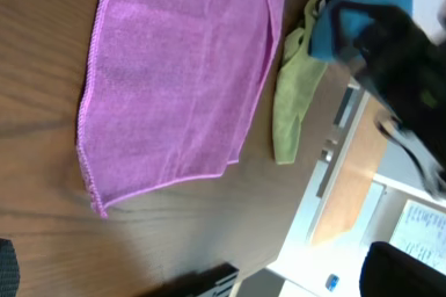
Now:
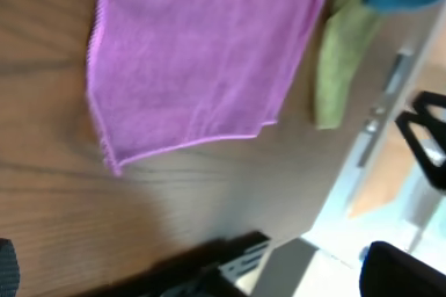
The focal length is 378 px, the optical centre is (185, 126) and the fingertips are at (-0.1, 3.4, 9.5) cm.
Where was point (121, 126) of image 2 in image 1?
[105, 173]
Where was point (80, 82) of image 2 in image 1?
[72, 138]
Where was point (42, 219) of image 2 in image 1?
[34, 260]
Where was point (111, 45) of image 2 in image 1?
[98, 105]
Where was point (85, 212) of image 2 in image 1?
[71, 252]
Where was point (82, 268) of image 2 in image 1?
out of view
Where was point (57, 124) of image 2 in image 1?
[50, 175]
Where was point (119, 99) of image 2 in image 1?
[103, 149]
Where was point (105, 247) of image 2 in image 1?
[89, 285]
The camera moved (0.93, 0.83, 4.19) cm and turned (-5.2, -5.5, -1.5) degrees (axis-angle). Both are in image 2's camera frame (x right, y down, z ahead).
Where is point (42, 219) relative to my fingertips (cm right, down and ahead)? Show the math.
Match in image 1: (34, 260)
Lens distortion: small
Corrected for the turn = (34, 260) rotated by (5.2, 5.5, 1.5) degrees = (75, 216)
Parallax in x = 75 - 42 = 33 px
Pixels from centre = 75 - 185 = -110 px
Depth = (focal length * move right - pixels from centre * move ahead) / parallax = (378 * 0.93 - (-110) * 4.19) / 33 = (351.54 - (-460.9)) / 33 = 812.44 / 33 = 24.6 cm
Right of the camera = (x - centre x) * depth / focal length = (42 - 185) * 24.6 / 378 = -9.3 cm
Down from the camera = (y - centre y) * depth / focal length = (219 - 126) * 24.6 / 378 = 6.1 cm
Offset = (right, down, depth) - fingertips = (-9.3, 6.1, 24.6) - (-0.1, 3.4, 9.5) = (-9.2, 2.7, 15.1) cm
Between the fingers? no
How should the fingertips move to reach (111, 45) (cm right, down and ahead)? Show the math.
Match in image 1: (98, 105)
Lens distortion: small
Corrected for the turn = (98, 105) rotated by (5.2, 5.5, 1.5) degrees = (136, 69)
Parallax in x = 136 - 111 = 25 px
Pixels from centre = 136 - 185 = -49 px
Depth = (focal length * move right - pixels from centre * move ahead) / parallax = (378 * 0.93 - (-49) * 4.19) / 25 = (351.54 - (-205.31)) / 25 = 556.85 / 25 = 22.3 cm
Right of the camera = (x - centre x) * depth / focal length = (111 - 185) * 22.3 / 378 = -4.4 cm
Down from the camera = (y - centre y) * depth / focal length = (45 - 126) * 22.3 / 378 = -4.8 cm
Offset = (right, down, depth) - fingertips = (-4.4, -4.8, 22.3) - (-0.1, 3.4, 9.5) = (-4.3, -8.2, 12.8) cm
Between the fingers? no
